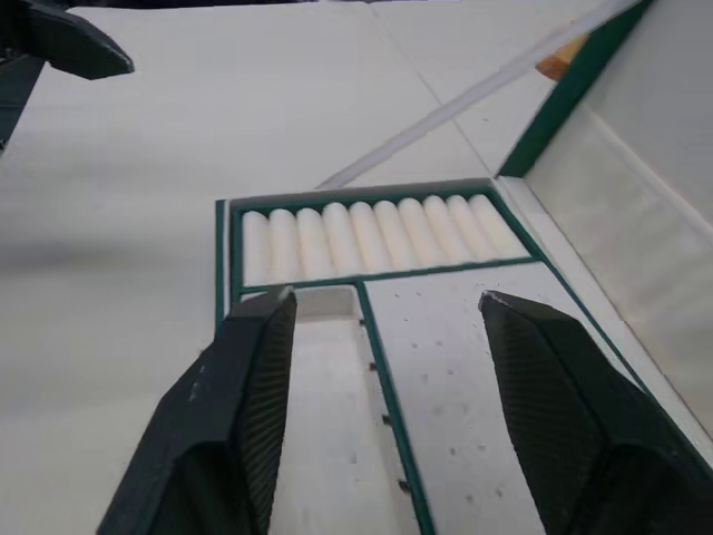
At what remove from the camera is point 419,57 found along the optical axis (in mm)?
518

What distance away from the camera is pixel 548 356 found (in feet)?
0.227

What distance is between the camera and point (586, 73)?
0.236m

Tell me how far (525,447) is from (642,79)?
0.235 meters

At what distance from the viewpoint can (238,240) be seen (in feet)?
0.754

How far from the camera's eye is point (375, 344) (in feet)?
0.646

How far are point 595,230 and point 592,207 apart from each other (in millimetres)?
14

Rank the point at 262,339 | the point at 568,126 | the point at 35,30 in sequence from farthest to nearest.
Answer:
the point at 568,126 > the point at 35,30 > the point at 262,339

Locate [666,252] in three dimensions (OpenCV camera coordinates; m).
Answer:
(0.161, -0.007, 0.221)

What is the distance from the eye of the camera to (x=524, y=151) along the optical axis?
272mm

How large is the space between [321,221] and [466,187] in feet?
0.313

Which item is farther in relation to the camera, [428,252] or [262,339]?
[428,252]

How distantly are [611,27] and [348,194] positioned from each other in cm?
16.3

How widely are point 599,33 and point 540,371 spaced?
0.730 feet

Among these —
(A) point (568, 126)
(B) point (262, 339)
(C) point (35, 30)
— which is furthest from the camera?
(A) point (568, 126)

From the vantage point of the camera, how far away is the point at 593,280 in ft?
0.831

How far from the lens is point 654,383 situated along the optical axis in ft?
0.678

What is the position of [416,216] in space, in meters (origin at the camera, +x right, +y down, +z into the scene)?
(0.036, -0.030, 0.258)

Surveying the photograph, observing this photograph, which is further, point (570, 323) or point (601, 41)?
point (601, 41)

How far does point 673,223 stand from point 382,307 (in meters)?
0.154

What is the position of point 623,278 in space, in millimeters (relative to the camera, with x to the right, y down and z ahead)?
(150, 6, 241)

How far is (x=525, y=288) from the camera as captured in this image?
0.736 ft

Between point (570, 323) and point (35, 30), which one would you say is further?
point (35, 30)
